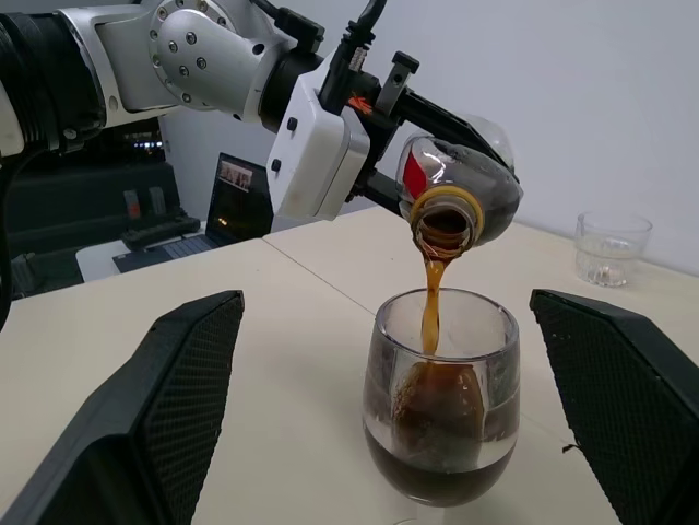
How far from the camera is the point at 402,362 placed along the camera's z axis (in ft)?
0.58

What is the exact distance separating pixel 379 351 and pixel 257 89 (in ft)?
0.47

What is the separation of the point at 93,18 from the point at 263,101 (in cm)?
9.1

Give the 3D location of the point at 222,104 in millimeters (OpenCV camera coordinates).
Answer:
(-65, -84, 227)

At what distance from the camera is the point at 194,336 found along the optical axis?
0.241 feet

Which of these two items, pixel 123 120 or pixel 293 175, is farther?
pixel 123 120

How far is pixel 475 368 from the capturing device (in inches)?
6.69

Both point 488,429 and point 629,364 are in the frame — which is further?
point 488,429

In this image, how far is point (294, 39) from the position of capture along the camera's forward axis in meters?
0.22

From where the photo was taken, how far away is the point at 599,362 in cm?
7.6

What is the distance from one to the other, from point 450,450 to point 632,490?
4.62 inches

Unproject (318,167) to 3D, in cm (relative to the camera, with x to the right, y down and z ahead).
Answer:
(-1.1, -3.7, 16.9)

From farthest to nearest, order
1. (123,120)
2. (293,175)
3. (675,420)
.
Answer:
(123,120) → (293,175) → (675,420)

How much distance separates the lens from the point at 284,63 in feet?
0.70

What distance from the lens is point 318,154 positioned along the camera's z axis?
16.6cm

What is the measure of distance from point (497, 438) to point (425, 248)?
86 mm

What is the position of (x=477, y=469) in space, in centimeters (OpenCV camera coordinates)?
(5.6, 8.7, 18.0)

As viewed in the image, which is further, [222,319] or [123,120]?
[123,120]

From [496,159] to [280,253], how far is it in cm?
51.2

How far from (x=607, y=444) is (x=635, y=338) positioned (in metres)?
0.02

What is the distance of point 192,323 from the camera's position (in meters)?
0.07

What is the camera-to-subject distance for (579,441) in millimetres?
81

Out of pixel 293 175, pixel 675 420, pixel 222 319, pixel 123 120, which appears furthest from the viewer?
pixel 123 120
